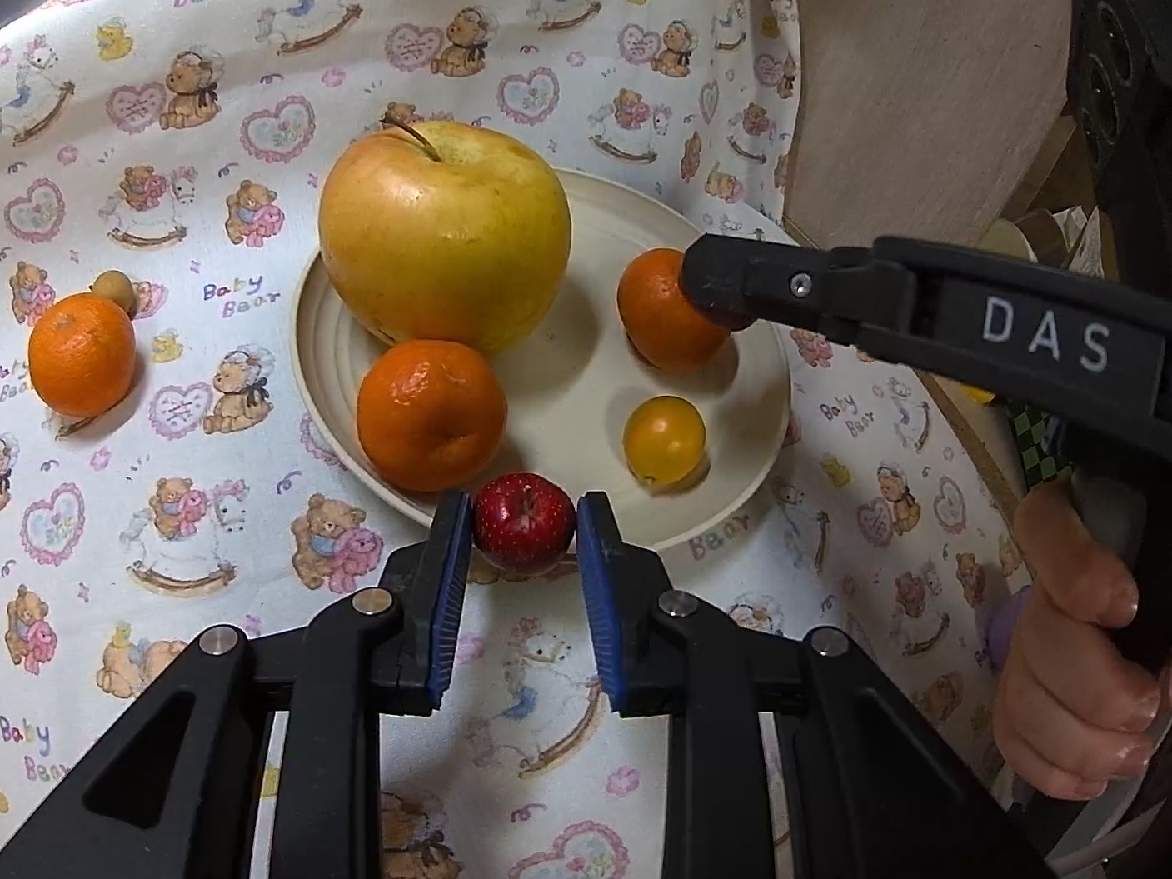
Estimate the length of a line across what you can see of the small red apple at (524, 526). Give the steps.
Actual span ≈ 2.5 cm
Edges: (523, 471), (526, 574)
Span in pixels = √((526 − 523)² + (574 − 471)²) = 103 px
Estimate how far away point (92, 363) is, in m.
0.138
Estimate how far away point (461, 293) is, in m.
0.146
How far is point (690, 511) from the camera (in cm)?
15.6
